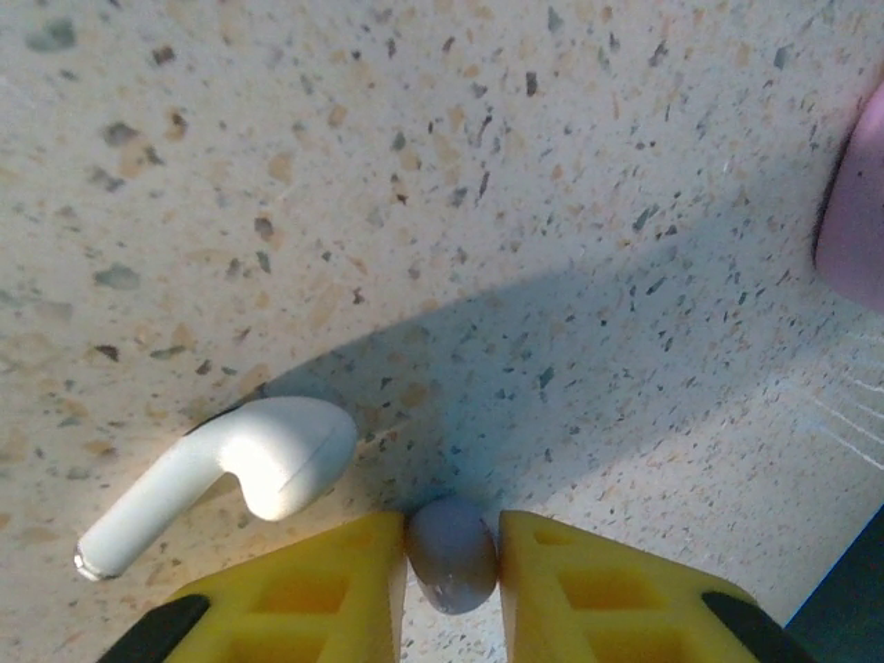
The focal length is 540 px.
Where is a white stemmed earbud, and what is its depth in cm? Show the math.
Location: (225, 466)
Edges: (100, 518), (355, 429)
Apparent span = √((355 − 100)² + (518 − 429)²) = 270 px
Physical span ≈ 3.0 cm
Depth = focal length × physical span ÷ apparent span = 540 × 3.0 ÷ 270 = 6.0 cm
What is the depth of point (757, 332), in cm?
13.5
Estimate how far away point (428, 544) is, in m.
0.087
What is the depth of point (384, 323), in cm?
7.2
